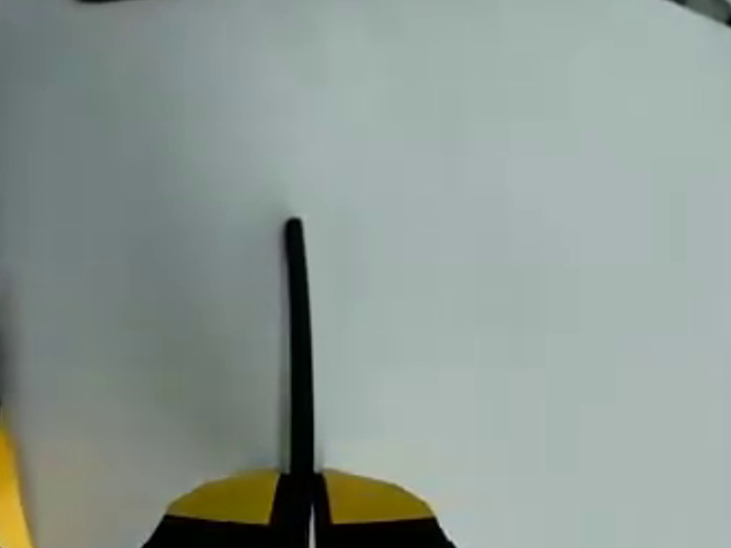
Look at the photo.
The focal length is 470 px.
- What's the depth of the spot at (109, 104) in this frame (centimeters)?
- 18 centimeters
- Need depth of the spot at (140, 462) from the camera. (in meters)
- 0.11 meters
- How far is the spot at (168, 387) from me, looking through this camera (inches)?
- 5 inches
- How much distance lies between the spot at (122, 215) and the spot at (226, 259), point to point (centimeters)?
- 4 centimeters
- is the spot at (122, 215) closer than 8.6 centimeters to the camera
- Nope
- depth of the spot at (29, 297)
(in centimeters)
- 13 centimeters
